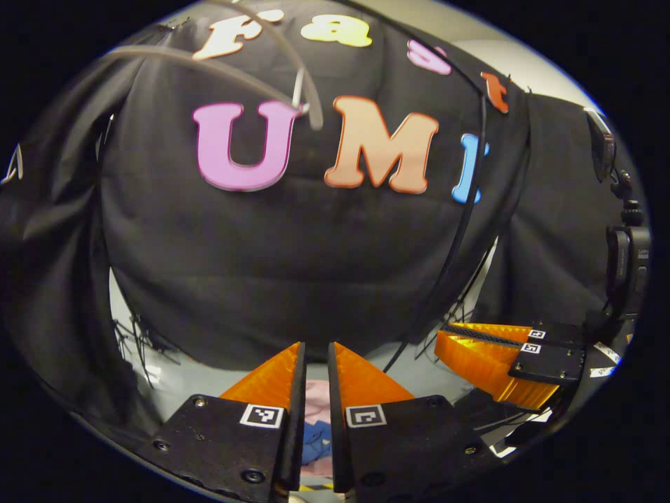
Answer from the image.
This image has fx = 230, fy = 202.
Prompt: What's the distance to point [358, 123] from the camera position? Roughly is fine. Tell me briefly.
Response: Somewhere near 50 centimeters.

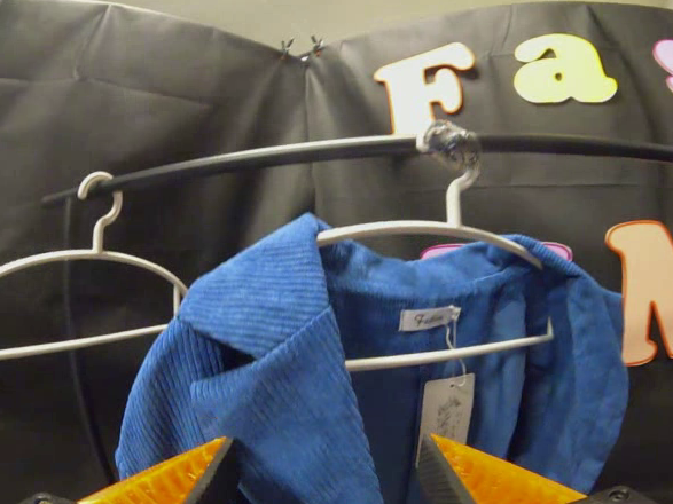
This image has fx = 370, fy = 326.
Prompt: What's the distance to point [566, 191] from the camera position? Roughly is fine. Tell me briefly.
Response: Somewhere near 57 centimeters.

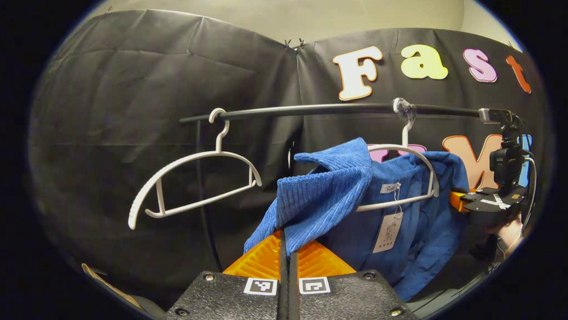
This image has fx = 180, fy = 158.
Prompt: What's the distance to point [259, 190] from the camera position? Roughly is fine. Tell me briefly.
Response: Somewhere near 76 centimeters.

